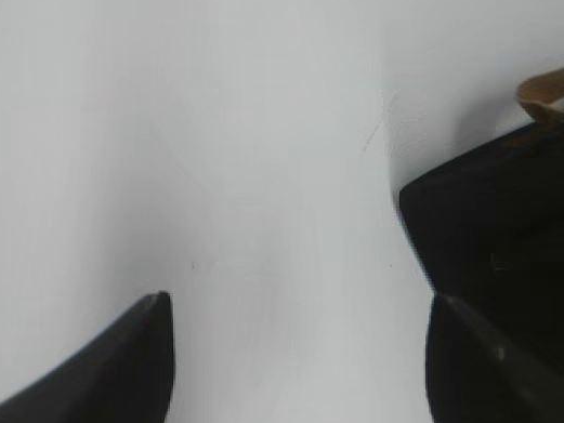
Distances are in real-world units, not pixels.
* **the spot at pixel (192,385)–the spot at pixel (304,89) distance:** 23.1 cm
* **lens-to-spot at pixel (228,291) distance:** 38.3 cm
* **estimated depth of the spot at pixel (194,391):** 37.2 cm
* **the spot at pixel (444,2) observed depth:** 42.2 cm
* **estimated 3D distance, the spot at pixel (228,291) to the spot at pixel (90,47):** 21.2 cm
